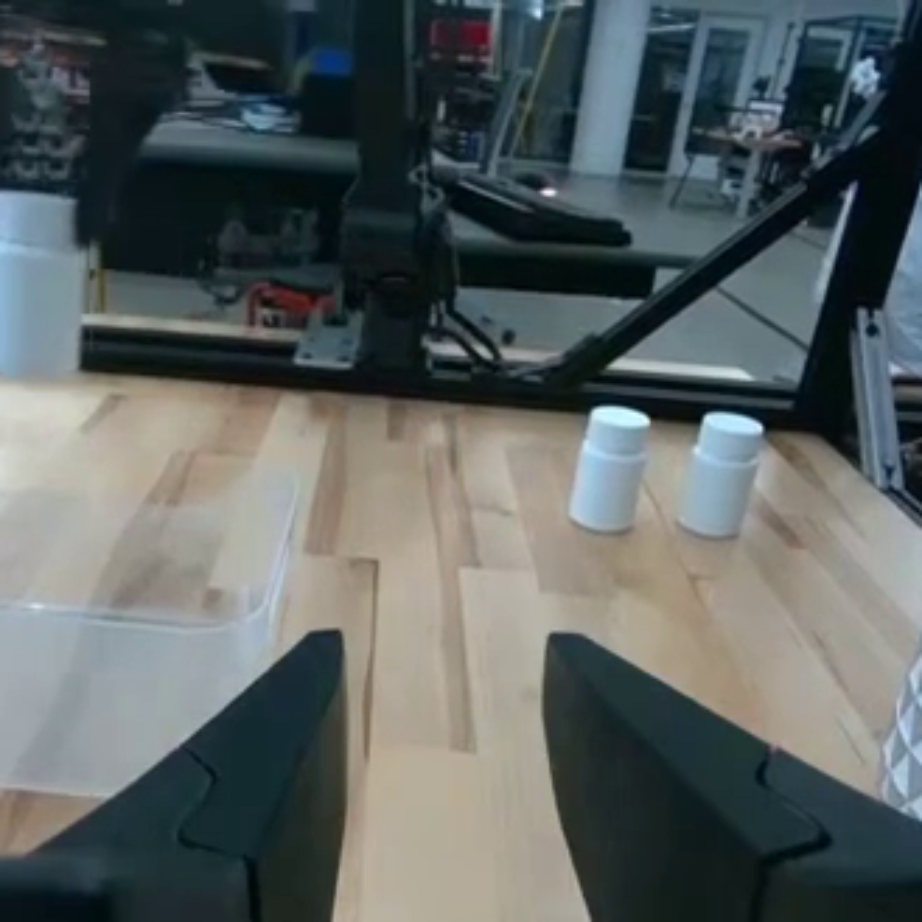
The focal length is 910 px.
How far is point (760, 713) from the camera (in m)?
0.407
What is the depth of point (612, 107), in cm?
363.4
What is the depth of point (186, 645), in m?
0.301
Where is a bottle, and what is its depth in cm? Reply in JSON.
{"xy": [730, 444], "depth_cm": 53.1}
